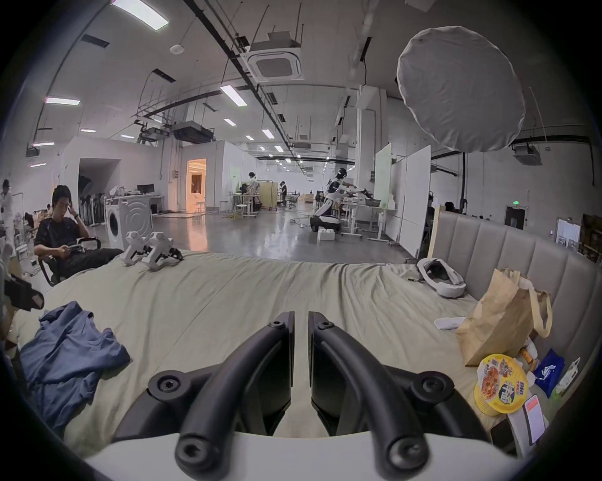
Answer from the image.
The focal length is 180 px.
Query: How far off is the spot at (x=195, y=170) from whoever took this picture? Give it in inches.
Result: 242.7 in
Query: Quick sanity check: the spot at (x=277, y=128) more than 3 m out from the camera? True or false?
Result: True
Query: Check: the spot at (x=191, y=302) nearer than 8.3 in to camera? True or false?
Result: False
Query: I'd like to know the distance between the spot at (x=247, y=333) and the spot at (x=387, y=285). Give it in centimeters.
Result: 59.9 cm
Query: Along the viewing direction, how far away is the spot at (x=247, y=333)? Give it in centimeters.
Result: 40.8 cm
